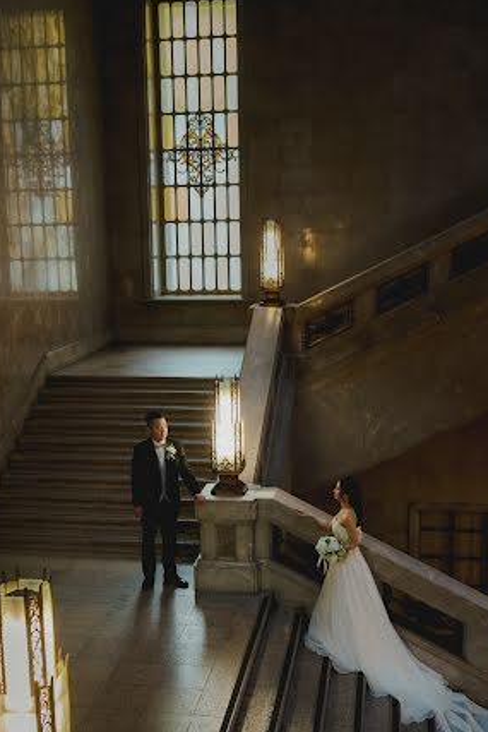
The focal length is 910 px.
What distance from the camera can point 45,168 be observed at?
13.4 meters

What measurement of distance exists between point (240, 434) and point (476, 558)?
7.87 m

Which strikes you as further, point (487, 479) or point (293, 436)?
point (487, 479)

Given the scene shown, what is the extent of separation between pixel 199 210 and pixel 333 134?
281 cm

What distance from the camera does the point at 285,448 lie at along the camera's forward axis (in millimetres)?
11703

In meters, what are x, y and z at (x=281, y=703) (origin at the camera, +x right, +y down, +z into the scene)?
(0.30, 2.70, 7.27)

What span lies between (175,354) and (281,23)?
5.95m

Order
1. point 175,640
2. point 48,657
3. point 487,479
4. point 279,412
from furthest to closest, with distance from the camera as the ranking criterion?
point 487,479 → point 279,412 → point 175,640 → point 48,657

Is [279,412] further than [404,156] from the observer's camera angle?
No

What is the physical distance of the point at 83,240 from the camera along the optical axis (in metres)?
15.1

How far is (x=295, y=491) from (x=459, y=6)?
8529 millimetres

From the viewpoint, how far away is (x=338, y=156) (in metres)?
15.8

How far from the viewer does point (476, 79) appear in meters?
15.2

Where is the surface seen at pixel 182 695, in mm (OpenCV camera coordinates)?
(-483, 2573, 7077)

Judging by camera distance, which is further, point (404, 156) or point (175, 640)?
point (404, 156)

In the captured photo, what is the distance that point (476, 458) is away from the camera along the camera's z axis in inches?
603

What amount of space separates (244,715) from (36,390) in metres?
6.99

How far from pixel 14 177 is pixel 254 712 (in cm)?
795

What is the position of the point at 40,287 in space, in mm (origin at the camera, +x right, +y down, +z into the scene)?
(-2967, -1147, 13140)

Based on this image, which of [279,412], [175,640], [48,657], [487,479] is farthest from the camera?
[487,479]

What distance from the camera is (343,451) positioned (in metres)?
12.7

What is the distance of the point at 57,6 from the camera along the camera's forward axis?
45.8ft

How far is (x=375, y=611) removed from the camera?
26.6 feet
